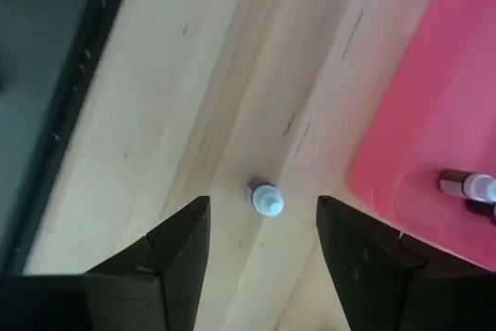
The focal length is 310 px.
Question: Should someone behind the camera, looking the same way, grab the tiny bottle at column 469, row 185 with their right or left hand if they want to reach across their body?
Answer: Left

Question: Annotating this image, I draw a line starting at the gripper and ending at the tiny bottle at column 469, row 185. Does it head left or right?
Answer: Right

